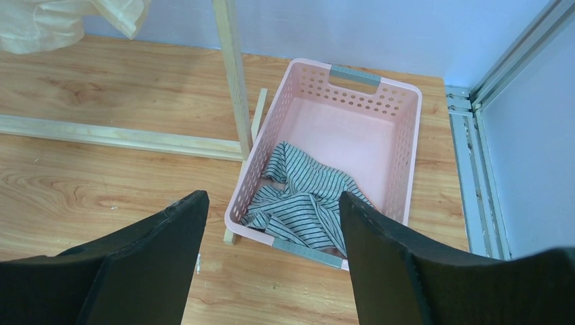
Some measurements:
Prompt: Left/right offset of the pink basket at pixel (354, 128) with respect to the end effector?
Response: 4.9 in to the right.

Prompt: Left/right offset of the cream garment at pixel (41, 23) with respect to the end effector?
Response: 8.5 in to the left.

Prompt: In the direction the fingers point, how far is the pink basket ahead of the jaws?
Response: 11.4 in.

